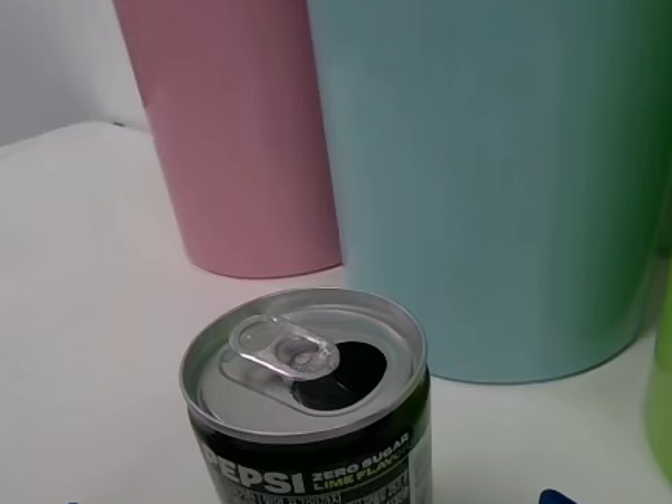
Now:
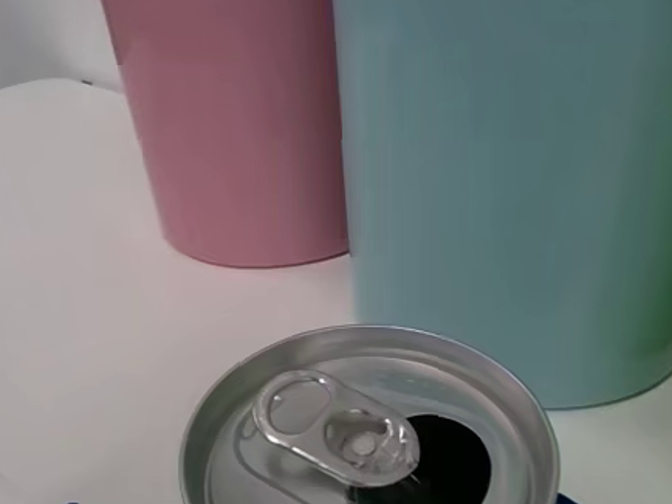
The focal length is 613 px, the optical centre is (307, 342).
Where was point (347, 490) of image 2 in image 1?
[291, 386]
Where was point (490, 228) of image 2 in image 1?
[444, 227]
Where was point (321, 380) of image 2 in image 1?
[274, 319]
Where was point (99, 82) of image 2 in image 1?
[132, 124]
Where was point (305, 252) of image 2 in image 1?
[308, 262]
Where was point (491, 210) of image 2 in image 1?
[443, 211]
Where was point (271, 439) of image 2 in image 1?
[241, 355]
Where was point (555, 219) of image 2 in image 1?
[494, 216]
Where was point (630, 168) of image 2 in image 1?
[550, 172]
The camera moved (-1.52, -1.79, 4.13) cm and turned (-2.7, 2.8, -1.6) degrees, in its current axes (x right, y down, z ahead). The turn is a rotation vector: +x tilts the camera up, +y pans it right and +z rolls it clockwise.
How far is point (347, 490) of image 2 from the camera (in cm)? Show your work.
Match in image 1: (291, 386)
Lens distortion: small
Corrected for the turn = (291, 386) rotated by (2.7, -2.8, 1.6) degrees = (260, 356)
Disparity in y = 356 - 490 = -134 px
Pixels from centre = 356 - 342 = 14 px
Depth = (focal length * move down - pixels from centre * move ahead) / disparity = (613 * (-1.79) - 14 * 4.13) / (-134) = (-1097.27 - 57.82) / (-134) = -1155.09 / (-134) = 8.6 cm
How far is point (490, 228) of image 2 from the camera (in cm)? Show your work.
Match in image 1: (444, 227)
Lens distortion: small
Corrected for the turn = (444, 227) rotated by (2.7, -2.8, 1.6) degrees = (418, 202)
Disparity in x = 418 - 490 = -72 px
Pixels from centre = 418 - 307 = 111 px
Depth = (focal length * move right - pixels from centre * move ahead) / disparity = (613 * (-1.52) - 111 * 4.13) / (-72) = (-931.76 - 458.43) / (-72) = -1390.19 / (-72) = 19.3 cm
